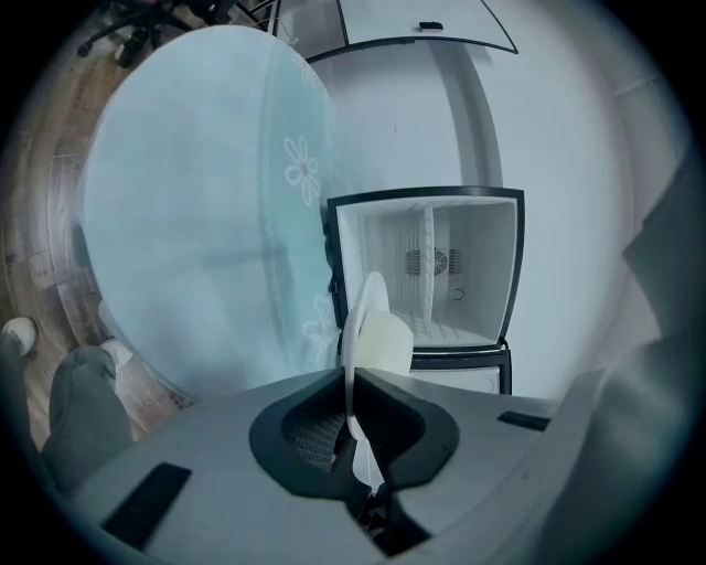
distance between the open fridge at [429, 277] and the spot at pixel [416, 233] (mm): 193
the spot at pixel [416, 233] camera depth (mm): 525
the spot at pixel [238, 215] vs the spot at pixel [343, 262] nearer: spot at pixel [238, 215]
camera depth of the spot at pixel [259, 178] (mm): 190
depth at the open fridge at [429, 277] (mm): 407
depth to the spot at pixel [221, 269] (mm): 146
